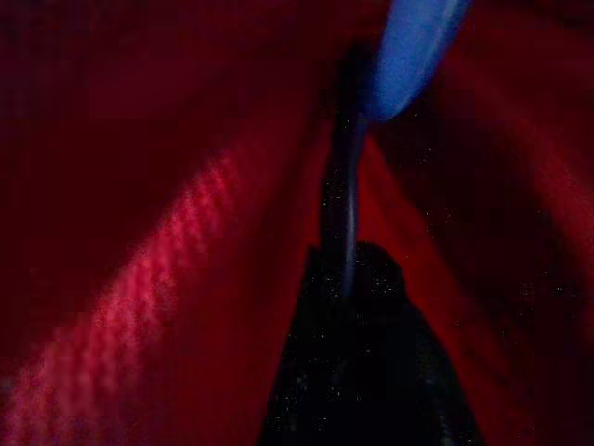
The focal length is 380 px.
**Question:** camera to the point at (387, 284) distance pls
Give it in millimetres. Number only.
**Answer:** 73

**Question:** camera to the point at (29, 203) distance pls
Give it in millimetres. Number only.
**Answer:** 58

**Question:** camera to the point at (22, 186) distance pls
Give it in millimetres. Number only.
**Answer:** 57

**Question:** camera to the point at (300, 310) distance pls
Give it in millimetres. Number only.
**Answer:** 69

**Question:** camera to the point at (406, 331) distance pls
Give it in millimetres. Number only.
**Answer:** 65

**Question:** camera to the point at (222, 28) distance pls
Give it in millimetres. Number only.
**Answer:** 65

